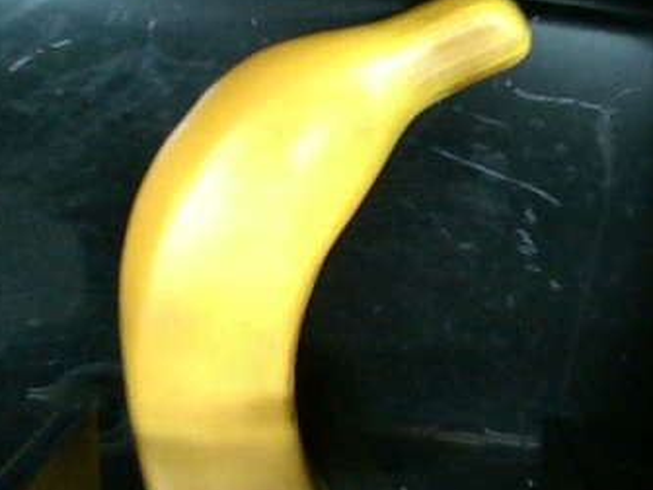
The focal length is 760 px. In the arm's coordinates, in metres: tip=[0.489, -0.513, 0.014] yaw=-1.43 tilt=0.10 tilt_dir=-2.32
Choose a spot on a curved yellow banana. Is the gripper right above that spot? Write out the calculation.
Curved yellow banana: pixel (250, 192)
Spot straight below the gripper: (319, 456)
Error right in the picture: about -0.009 m
Error up in the picture: about 0.063 m
Picture right, in the arm's axes = (cos(yaw), sin(yaw)) = (cos(-1.43), sin(-1.43)) = (0.140, -0.990)
Picture up, in the arm's axes = (-sin(yaw), cos(yaw)) = (0.990, 0.140)
Move = error right * picture right + error up * picture up = -0.009 * (0.140, -0.990) + 0.063 * (0.990, 0.140) = (0.061, 0.018) m
New position = tip + move = (0.489, -0.513) + (0.061, 0.018) = (0.550, -0.495) m
Length of the move = sqrt(0.061^2 + 0.018^2) = 0.064 m
Lined up (within 0.02 m)? 0.064 >= 0.02, so no
